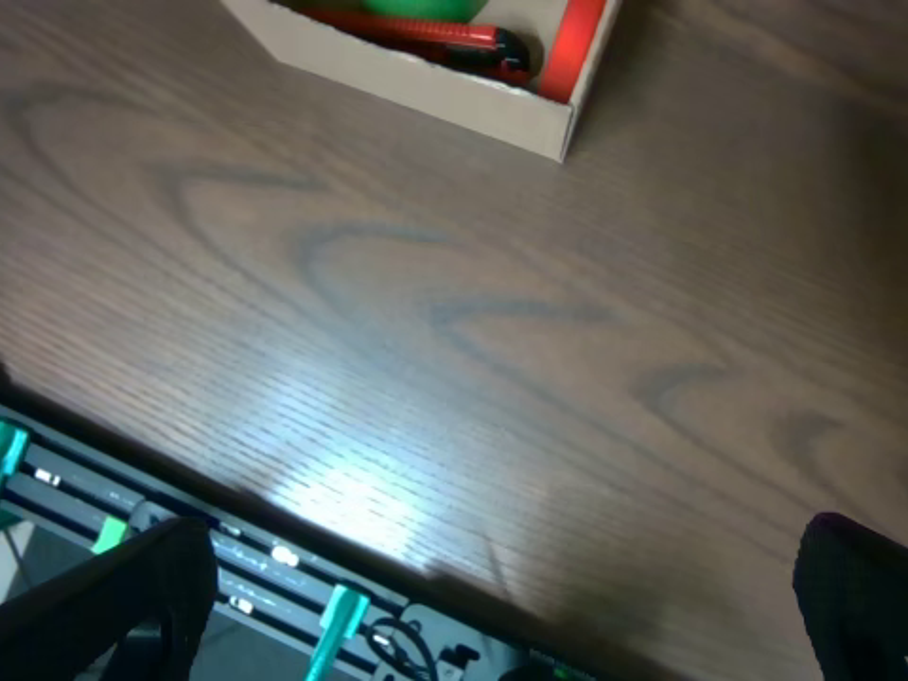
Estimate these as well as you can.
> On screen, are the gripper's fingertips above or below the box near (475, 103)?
below
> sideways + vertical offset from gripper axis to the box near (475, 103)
left 1.5 cm; up 5.0 cm
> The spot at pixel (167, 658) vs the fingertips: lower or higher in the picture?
lower
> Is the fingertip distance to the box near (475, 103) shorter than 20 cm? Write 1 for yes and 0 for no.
0
